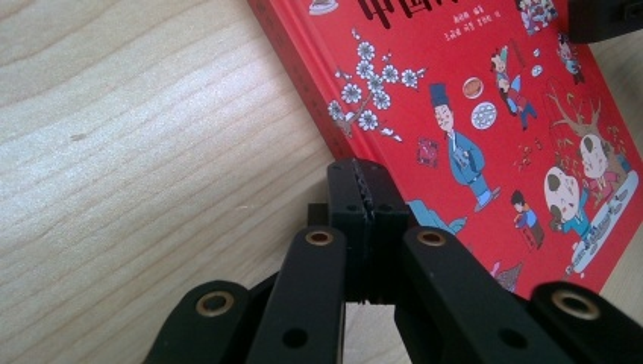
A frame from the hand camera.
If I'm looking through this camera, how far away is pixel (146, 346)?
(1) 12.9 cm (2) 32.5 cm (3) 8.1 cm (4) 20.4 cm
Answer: 3
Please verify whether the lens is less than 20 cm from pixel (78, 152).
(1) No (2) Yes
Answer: 2
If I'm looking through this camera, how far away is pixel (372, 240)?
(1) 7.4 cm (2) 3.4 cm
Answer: 1
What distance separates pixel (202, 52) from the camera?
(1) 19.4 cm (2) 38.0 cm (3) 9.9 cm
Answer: 3
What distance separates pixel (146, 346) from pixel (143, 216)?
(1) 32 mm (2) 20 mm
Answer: 1
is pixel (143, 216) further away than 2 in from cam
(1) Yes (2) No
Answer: 1
